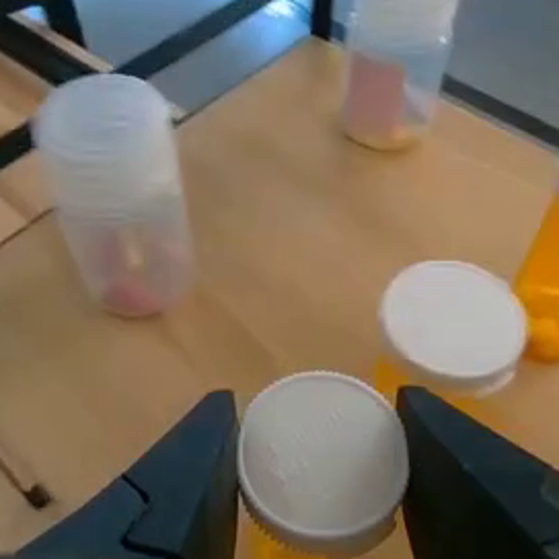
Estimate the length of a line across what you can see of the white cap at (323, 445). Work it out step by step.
Real size ~ 2.6 cm
Edges: (323, 373), (323, 555)
Apparent size = 555 - 373 = 182 px
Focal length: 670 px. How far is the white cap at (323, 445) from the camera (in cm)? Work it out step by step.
Distance = focal length * real size / apparent size = 670 * 2.6 / 182 = 9.6 cm
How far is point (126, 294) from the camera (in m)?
0.188
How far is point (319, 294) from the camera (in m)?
0.195
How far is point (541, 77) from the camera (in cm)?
186.1
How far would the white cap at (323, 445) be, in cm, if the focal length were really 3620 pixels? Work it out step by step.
Distance = focal length * real size / apparent size = 3620 * 2.6 / 182 = 51.7 cm
